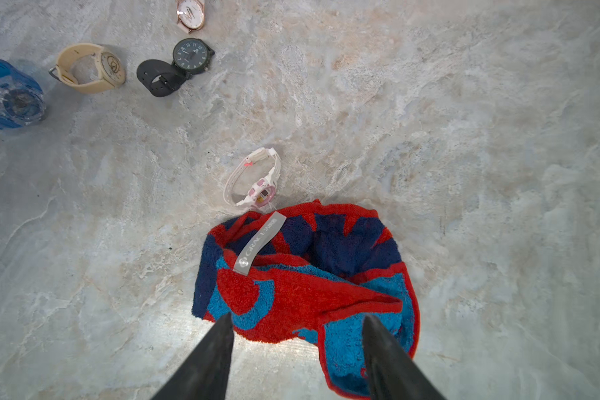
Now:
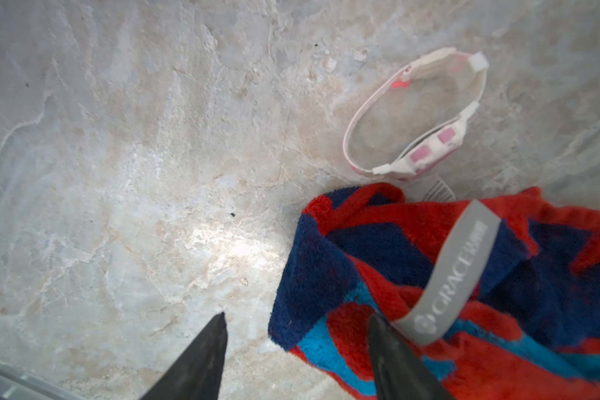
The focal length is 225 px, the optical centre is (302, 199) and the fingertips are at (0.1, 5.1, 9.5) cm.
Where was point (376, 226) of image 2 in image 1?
[248, 234]
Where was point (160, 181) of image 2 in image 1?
[123, 237]
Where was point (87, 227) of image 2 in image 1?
[68, 280]
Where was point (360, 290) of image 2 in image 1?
[220, 259]
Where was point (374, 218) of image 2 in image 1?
[247, 230]
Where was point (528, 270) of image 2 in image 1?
[319, 238]
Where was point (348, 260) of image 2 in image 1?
[222, 246]
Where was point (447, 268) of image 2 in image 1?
[254, 238]
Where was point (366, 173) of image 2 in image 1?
[240, 208]
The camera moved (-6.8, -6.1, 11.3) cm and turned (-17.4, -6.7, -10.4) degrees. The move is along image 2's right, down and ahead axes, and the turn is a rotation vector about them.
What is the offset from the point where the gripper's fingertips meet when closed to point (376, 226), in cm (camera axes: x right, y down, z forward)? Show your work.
Match in image 1: (248, 234)
Lens distortion: small
Corrected for the turn = (248, 234) rotated by (17.4, 6.7, 10.4) degrees = (276, 158)
Disparity in x = 276 − 376 = -100 px
Pixels from centre = 276 − 302 = -26 px
Depth = (focal length × move right − pixels from centre × move ahead) / disparity = (225 × (-6.8) − (-26) × 11.3) / (-100) = (-1530 − (-293.8)) / (-100) = -1236.2 / (-100) = 12.4 cm
Right of the camera = (x − centre x) × depth / focal length = (376 − 302) × 12.4 / 225 = 4.1 cm
Down from the camera = (y − centre y) × depth / focal length = (226 − 199) × 12.4 / 225 = 1.5 cm
Offset = (right, down, depth) − fingertips = (4.1, 1.5, 12.4) − (0.1, 5.1, 9.5) = (4.0, -3.6, 2.9) cm
Between the fingers? no
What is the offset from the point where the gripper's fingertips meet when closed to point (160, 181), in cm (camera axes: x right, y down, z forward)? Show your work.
Match in image 1: (123, 237)
Lens distortion: small, but non-square pixels can throw off triangulation
Depth ≈ 15.2 cm
Right of the camera = (x − centre x) × depth / focal length = (160 − 302) × 15.2 / 225 = -9.6 cm
Down from the camera = (y − centre y) × depth / focal length = (181 − 199) × 15.2 / 225 = -1.2 cm
Offset = (right, down, depth) − fingertips = (-9.6, -1.2, 15.2) − (0.1, 5.1, 9.5) = (-9.7, -6.3, 5.7) cm
Between the fingers? no
